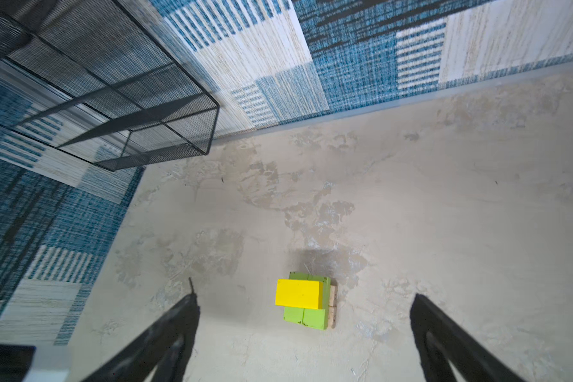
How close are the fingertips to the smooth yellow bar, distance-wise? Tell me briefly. From the fingertips, the distance to the smooth yellow bar comes to 196 millimetres.
